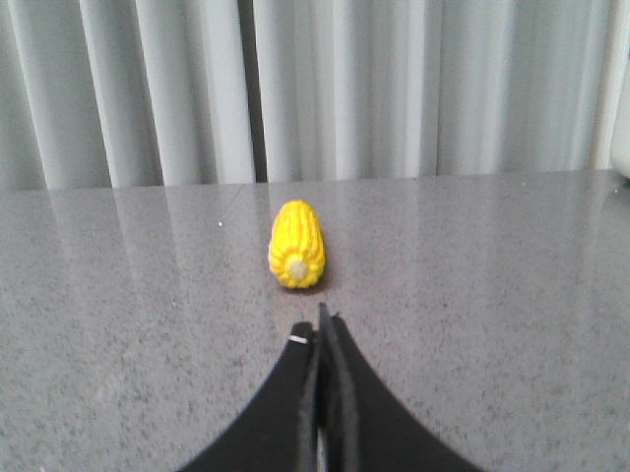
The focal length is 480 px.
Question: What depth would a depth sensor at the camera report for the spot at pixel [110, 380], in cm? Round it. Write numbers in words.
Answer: thirty-two centimetres

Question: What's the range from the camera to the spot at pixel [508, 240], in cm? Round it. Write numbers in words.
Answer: fifty-one centimetres

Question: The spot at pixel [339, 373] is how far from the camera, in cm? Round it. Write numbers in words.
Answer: nine centimetres

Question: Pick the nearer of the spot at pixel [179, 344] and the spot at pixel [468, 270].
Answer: the spot at pixel [179, 344]

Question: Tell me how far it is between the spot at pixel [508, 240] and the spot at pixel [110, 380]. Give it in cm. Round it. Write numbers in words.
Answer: thirty-nine centimetres

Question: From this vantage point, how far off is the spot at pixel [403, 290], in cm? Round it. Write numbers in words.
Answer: forty-one centimetres

